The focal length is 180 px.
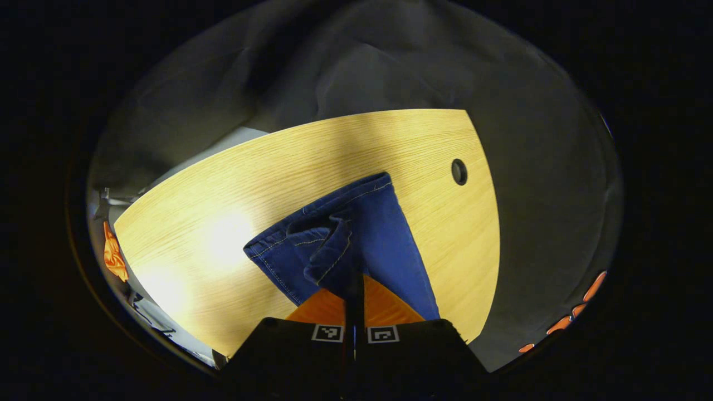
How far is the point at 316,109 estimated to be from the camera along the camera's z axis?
0.655m

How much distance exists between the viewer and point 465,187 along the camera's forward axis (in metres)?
0.344

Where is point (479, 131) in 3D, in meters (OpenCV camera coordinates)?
(0.314, -0.211, 0.332)

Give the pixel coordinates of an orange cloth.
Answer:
(113, 259)

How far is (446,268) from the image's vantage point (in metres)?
0.323

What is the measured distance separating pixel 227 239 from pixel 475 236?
49.2 cm

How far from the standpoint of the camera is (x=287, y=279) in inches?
7.52

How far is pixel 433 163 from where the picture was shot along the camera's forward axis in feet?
0.989

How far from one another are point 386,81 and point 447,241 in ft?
1.784

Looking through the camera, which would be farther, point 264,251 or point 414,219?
point 414,219

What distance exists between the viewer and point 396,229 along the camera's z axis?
25.7 centimetres

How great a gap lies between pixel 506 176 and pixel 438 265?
291mm

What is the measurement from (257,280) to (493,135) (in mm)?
552

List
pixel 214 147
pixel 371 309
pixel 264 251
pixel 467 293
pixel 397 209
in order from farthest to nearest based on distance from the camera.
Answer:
pixel 214 147 → pixel 467 293 → pixel 397 209 → pixel 264 251 → pixel 371 309

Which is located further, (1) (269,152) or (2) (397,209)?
(2) (397,209)

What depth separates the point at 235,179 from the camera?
0.586 ft

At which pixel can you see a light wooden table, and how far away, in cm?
(234, 184), 17.8 cm

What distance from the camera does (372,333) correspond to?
0.197 feet

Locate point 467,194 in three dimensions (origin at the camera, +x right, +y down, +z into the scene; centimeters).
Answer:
(25.4, -2.8, 34.6)
